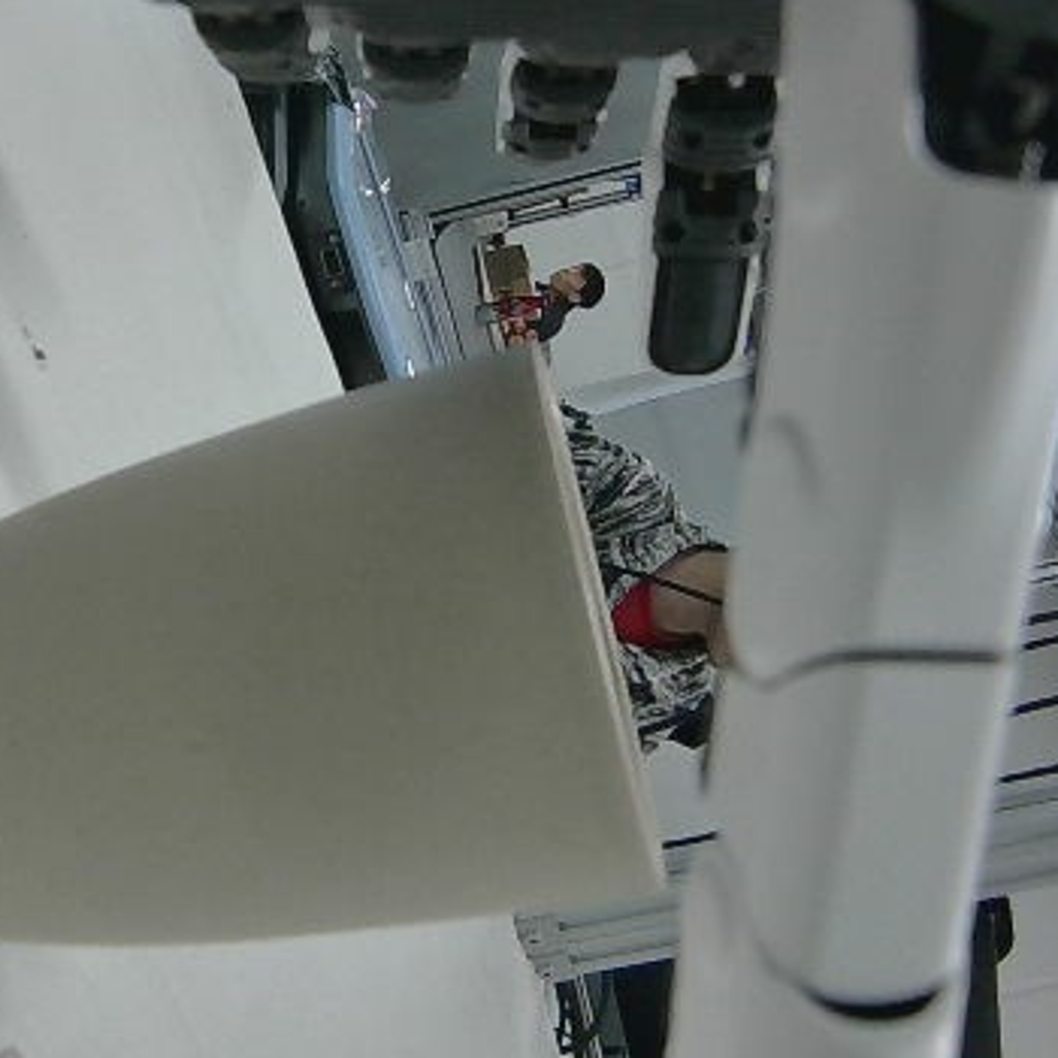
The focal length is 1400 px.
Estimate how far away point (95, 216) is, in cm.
35.8
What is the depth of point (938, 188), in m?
0.072
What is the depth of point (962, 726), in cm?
8.4
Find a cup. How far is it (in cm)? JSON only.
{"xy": [240, 702], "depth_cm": 16.7}
